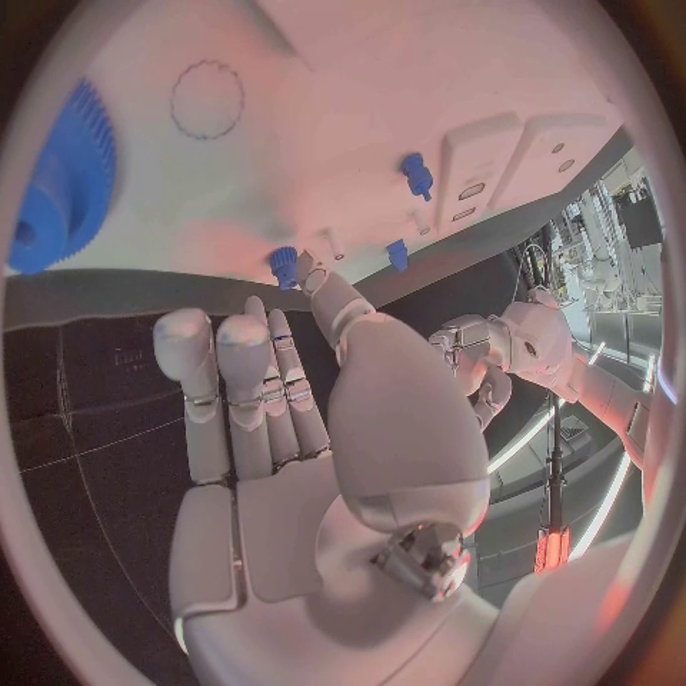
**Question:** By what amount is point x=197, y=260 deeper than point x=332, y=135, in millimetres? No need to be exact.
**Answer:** Approx. 39 millimetres.

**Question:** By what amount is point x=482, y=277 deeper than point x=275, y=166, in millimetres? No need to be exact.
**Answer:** Approx. 484 millimetres.

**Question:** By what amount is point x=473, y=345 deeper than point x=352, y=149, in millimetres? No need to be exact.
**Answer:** Approx. 120 millimetres.

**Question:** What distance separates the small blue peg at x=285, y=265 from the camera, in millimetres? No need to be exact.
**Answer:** Approx. 134 millimetres.

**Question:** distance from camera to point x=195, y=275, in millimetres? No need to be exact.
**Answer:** Approx. 116 millimetres.

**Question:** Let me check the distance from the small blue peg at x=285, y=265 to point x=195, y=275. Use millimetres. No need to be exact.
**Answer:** Approx. 69 millimetres.

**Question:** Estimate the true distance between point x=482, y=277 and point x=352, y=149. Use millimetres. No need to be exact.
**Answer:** Approx. 707 millimetres.

